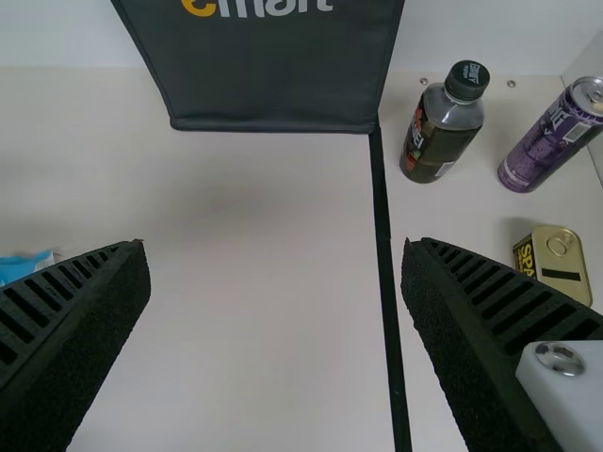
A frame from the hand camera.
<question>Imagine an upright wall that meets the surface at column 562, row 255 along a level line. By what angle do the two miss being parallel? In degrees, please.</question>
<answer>87°</answer>
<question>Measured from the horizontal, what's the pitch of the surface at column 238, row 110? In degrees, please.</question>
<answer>90°</answer>
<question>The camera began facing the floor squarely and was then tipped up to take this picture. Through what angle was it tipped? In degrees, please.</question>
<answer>25°</answer>
